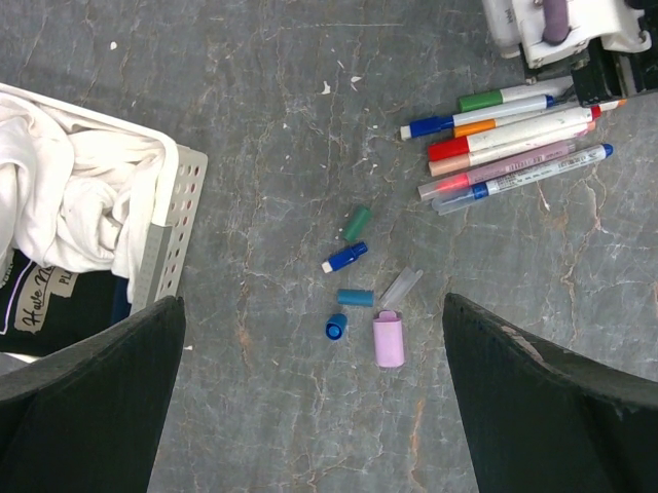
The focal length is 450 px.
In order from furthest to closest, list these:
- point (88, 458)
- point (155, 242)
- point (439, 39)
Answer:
point (439, 39) → point (155, 242) → point (88, 458)

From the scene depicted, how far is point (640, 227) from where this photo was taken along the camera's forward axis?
34.2 centimetres

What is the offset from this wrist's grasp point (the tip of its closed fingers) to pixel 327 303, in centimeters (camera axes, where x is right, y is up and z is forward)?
(0.4, -3.1, 24.1)

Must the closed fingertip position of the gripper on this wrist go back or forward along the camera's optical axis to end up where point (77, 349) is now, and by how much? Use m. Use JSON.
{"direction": "back", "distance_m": 0.054}

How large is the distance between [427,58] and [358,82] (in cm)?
5.7

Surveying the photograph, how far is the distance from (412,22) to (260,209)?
0.196m

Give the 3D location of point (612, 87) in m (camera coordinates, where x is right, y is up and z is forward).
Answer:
(0.136, 0.077, 0.216)

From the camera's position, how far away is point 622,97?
0.218 m

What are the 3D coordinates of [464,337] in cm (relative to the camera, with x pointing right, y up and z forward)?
(3.8, -2.6, 12.6)

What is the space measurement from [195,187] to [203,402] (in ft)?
0.675

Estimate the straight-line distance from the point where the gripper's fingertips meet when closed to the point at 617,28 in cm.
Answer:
16.3

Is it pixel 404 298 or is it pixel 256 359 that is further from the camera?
pixel 256 359

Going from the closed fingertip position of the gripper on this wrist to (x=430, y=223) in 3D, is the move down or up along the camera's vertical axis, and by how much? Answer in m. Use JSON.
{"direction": "up", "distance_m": 0.038}

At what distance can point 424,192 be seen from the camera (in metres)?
0.356

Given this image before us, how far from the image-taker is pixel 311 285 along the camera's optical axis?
391 mm

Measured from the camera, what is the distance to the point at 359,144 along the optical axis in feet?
1.214

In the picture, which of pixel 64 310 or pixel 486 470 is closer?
pixel 486 470

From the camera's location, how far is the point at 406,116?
361mm

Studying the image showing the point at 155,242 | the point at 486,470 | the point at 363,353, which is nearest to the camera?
the point at 486,470

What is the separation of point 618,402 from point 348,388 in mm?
349

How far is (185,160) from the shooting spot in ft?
1.138

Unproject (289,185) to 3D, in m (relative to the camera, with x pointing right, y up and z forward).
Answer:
(-0.034, 0.053, 0.384)

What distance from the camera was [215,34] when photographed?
380 mm

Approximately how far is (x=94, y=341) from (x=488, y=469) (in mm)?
99

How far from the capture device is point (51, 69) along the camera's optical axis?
1.345 feet

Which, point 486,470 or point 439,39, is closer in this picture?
point 486,470

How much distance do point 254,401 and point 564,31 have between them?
369 millimetres
